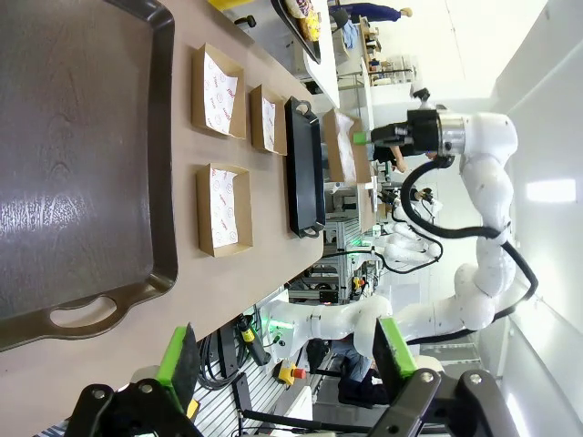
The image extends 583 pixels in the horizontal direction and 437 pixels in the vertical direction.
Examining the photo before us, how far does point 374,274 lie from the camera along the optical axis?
2993mm

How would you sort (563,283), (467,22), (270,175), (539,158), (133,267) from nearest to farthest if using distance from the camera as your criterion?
(133,267), (270,175), (563,283), (539,158), (467,22)

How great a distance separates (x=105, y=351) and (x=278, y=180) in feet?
1.917

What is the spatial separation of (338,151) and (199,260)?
304mm

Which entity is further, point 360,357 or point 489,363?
point 489,363

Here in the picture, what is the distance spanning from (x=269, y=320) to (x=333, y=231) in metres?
1.611

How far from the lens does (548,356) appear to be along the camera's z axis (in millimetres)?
2135

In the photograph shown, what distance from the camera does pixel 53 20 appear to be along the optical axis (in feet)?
0.756

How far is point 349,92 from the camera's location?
3665mm

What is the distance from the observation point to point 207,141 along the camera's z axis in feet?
1.720

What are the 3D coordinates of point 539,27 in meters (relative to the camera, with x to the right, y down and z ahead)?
(2.044, -1.599, 1.779)

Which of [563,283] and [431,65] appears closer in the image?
[563,283]

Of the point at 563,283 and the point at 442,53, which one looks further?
the point at 442,53

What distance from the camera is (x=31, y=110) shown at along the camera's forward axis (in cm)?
22.8

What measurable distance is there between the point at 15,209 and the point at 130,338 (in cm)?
20.6

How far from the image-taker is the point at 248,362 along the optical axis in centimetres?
91.0

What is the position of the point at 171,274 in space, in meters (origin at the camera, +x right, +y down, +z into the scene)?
(-0.151, 0.066, 0.398)

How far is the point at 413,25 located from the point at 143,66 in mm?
4947

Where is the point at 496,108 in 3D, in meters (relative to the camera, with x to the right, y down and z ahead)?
(2.483, -1.375, 3.279)

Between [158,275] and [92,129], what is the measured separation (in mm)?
196

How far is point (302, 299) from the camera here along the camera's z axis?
2.566 m

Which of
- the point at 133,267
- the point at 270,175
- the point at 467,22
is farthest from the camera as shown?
the point at 467,22

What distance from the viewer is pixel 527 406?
2335 millimetres
